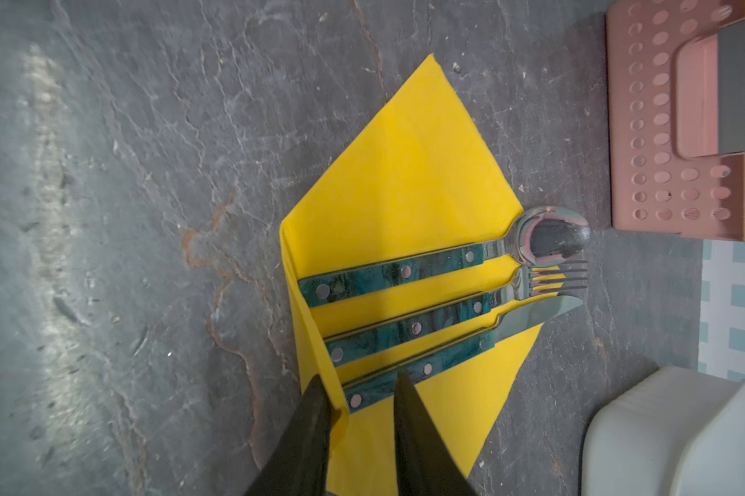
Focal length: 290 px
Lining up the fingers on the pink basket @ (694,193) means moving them 26.3cm right and 1.2cm up.
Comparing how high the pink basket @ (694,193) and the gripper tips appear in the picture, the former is higher.
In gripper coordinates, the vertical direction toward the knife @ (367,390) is down.
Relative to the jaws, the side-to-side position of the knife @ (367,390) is 0.4cm right.
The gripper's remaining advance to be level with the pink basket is 14.8cm.
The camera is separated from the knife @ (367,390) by 14.4cm.
